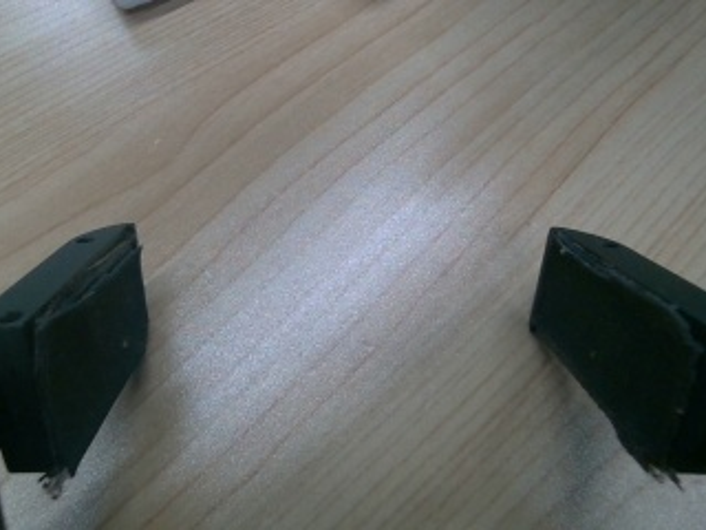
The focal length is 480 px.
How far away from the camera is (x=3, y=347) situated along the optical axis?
57mm

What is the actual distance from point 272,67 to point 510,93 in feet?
0.22

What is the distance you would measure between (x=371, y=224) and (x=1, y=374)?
0.08 m

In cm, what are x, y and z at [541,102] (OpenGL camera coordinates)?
(5.1, 4.4, -13.5)

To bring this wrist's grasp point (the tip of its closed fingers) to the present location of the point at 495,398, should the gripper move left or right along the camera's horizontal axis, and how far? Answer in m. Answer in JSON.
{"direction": "right", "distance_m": 0.029}

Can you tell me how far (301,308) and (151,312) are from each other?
0.03 meters

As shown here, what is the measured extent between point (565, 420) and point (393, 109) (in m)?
0.09

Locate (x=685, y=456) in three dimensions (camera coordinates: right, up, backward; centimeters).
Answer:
(4.6, -2.7, -7.1)

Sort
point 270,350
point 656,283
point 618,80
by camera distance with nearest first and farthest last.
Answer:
point 656,283
point 270,350
point 618,80

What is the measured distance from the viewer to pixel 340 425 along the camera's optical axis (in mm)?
95

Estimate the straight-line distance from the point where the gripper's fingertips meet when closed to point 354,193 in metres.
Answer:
0.02

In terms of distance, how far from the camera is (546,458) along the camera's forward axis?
0.319 feet

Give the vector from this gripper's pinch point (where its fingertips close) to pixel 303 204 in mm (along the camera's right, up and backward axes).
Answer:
(-12, 17, -2)

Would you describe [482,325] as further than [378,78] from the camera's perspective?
No

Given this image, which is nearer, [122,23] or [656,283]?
[656,283]

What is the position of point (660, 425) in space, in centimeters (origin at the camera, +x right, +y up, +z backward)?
(4.4, -2.3, -7.2)

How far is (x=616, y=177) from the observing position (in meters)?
0.13

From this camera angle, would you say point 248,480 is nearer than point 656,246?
Yes

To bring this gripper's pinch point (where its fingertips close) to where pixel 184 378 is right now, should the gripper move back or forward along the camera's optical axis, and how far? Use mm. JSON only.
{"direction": "back", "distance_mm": 17}

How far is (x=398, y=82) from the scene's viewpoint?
13.3 centimetres

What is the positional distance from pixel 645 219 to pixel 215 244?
0.341 ft

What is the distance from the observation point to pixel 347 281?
10.8cm

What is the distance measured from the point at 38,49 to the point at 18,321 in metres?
0.11

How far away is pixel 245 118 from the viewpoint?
0.403 feet

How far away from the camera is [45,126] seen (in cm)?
11.5

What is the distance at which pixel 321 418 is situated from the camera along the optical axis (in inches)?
3.75

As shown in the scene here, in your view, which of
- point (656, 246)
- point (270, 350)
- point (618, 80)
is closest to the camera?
point (270, 350)
